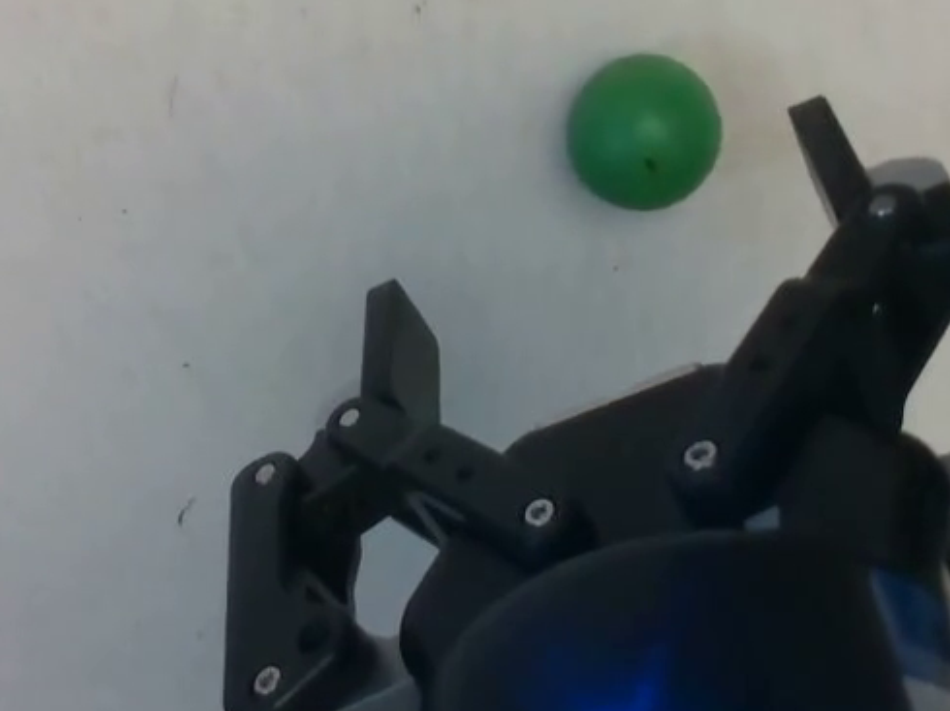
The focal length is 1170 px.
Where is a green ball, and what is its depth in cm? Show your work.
Location: (644, 121)
Edge pixels: (567, 131), (720, 131)
Apparent span = 720 − 567 = 153 px
Actual span ≈ 4.3 cm
Depth = focal length × actual span ÷ apparent span = 1170 × 4.3 ÷ 153 = 32.9 cm
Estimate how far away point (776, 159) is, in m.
0.366
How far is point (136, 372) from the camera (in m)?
0.427
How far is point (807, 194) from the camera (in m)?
0.372
